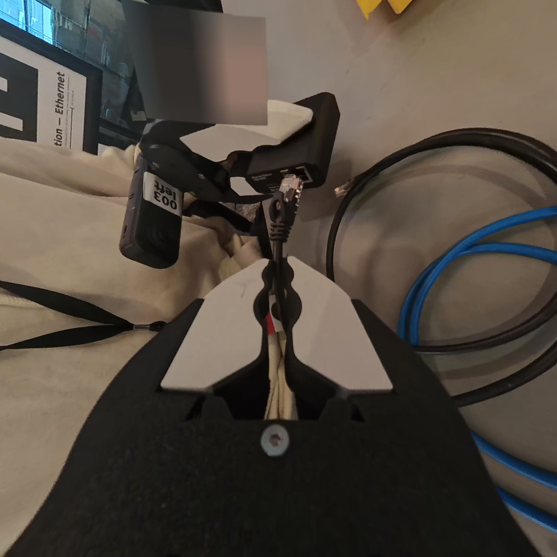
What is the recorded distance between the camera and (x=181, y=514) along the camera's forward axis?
40mm

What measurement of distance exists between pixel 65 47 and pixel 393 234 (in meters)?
5.075

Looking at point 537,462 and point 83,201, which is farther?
point 83,201

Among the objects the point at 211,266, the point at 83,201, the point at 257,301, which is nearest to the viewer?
the point at 257,301

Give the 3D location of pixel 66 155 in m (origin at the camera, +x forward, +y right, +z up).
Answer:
(0.318, -0.289, 0.168)

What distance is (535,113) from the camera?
14.0cm

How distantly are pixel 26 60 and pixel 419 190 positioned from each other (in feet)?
2.246

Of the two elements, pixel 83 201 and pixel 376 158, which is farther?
pixel 83 201

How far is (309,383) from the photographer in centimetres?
6.8

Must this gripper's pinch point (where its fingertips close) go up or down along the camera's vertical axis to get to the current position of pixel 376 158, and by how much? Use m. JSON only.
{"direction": "up", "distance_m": 0.097}

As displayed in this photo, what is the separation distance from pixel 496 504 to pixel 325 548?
0.035 metres

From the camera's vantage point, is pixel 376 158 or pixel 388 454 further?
pixel 376 158

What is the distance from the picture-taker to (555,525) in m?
0.121

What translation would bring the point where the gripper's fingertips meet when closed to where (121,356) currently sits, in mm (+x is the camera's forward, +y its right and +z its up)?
(104, -165, -93)

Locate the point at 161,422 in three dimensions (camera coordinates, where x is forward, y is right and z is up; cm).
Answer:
(5.5, -2.8, -3.4)

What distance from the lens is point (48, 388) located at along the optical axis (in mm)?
212

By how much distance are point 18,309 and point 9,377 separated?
60 millimetres

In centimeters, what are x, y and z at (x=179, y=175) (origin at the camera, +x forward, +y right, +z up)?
(20.6, -8.7, 9.1)

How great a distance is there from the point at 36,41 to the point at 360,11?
1.867ft

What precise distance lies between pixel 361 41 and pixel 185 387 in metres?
0.325

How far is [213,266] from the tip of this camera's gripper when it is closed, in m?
0.254

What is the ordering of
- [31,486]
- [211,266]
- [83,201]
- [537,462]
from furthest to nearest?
[211,266] → [83,201] → [31,486] → [537,462]

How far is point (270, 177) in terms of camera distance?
0.487ft

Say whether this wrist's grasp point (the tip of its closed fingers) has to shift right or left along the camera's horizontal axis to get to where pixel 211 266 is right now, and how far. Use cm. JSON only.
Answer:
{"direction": "left", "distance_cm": 10.6}

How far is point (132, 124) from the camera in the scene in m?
2.679

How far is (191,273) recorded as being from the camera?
33.2 centimetres

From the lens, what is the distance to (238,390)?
0.068 metres
